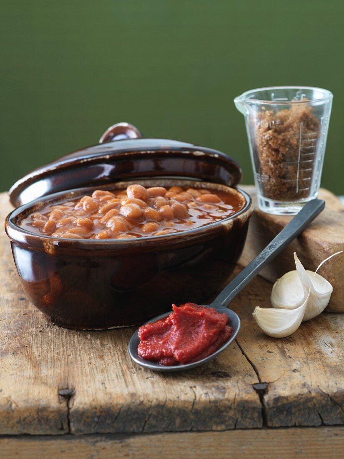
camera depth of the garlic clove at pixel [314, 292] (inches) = 19.8
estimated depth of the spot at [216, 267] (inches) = 20.4
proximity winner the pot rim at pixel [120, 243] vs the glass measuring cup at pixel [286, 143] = pot rim
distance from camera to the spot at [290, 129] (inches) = 22.3
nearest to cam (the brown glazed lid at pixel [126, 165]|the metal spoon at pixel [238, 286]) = metal spoon
